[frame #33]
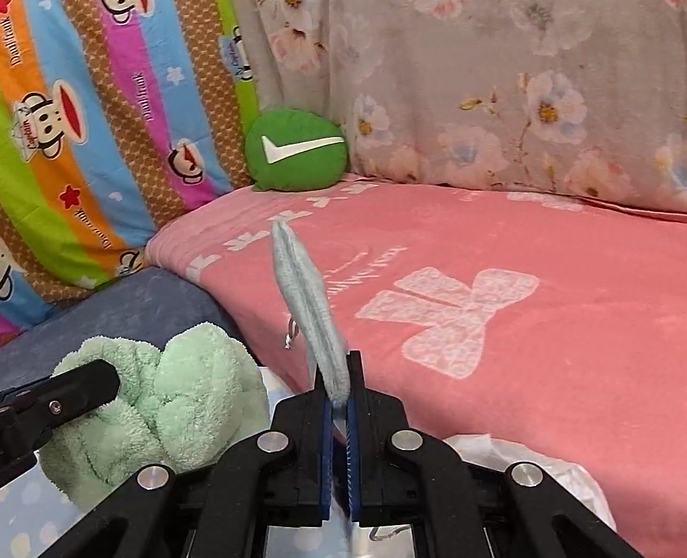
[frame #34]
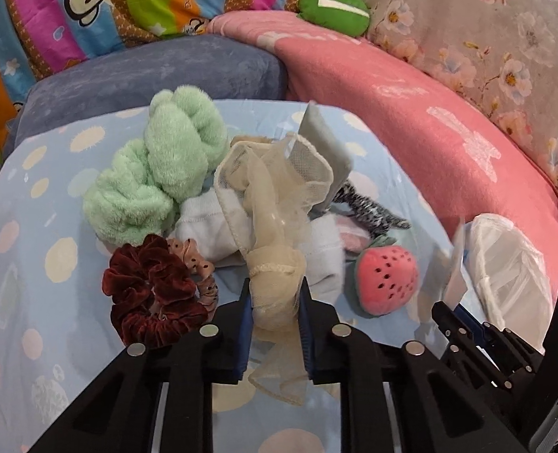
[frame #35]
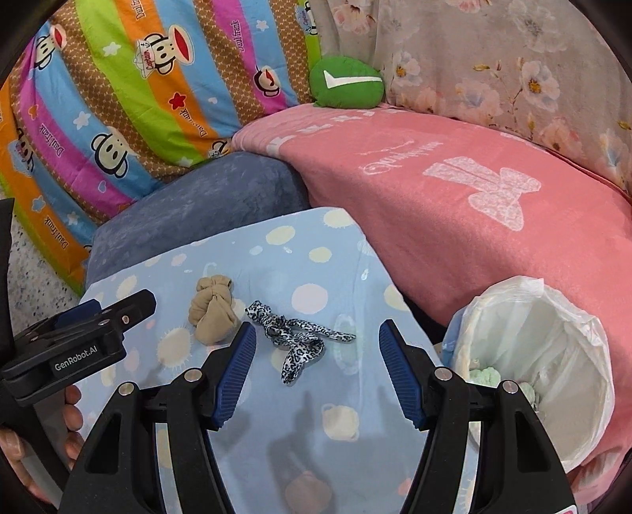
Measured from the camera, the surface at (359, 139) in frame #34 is 35 cm away.
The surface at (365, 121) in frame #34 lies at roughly 46 cm from the camera.
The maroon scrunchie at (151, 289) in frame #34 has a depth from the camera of 14 cm.
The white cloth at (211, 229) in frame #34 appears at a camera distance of 17 cm.
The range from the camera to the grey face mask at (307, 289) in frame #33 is 12 cm.
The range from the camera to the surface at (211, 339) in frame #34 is 7 cm.
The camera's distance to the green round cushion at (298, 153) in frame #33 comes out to 122 cm.
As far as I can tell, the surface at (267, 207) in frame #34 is 12 cm from the camera.
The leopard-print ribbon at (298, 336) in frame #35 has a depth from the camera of 25 cm.
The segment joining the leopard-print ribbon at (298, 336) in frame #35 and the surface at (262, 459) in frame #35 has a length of 13 cm.
